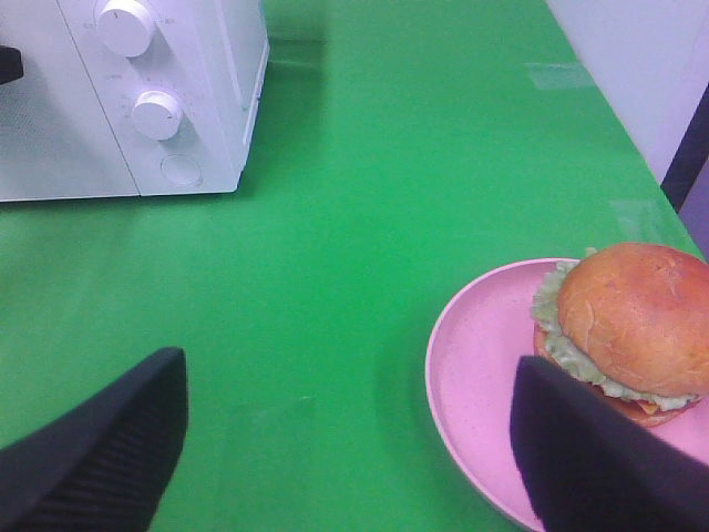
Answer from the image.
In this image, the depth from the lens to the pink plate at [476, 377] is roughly 384 millimeters.
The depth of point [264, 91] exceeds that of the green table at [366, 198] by 133 millimeters.
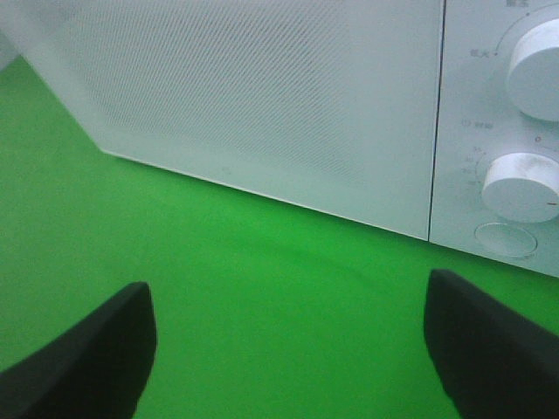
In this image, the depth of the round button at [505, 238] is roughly 257 millimeters.
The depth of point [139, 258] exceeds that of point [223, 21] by 150 millimeters.
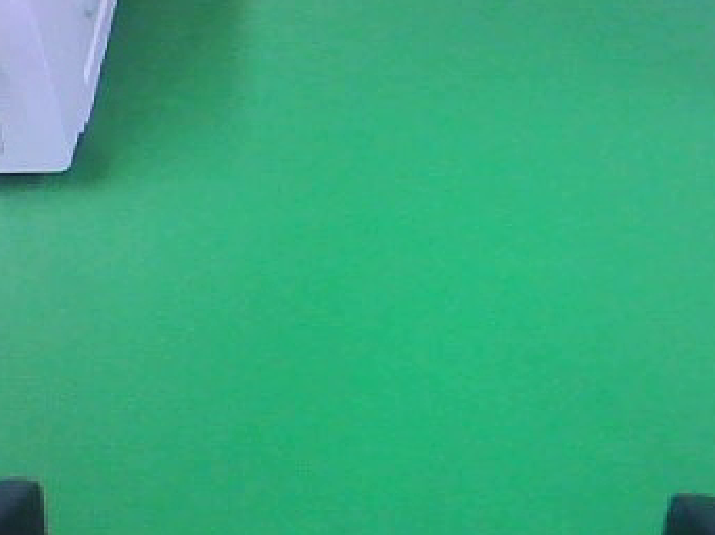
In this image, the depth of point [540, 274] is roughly 489 millimeters.
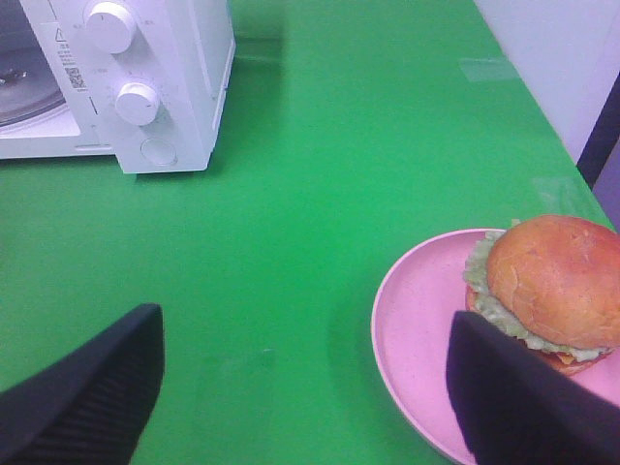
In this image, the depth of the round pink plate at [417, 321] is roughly 391 millimeters.
